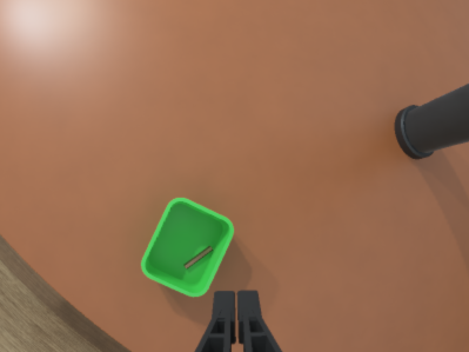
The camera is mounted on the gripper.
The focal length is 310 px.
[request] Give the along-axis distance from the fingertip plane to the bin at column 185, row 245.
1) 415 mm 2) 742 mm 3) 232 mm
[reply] 3
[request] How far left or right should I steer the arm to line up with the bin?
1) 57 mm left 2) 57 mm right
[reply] 1
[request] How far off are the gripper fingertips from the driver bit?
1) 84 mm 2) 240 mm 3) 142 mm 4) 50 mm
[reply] 2
